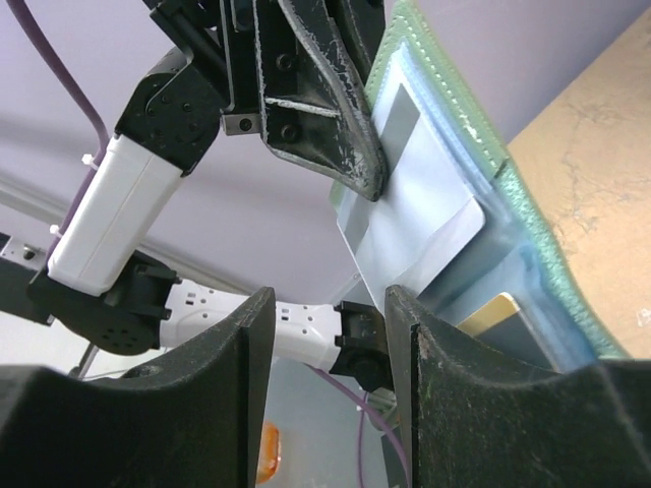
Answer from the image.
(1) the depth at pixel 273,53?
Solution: 6.6 inches
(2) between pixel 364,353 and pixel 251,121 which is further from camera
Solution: Pixel 364,353
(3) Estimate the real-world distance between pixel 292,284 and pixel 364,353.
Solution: 15.0 inches
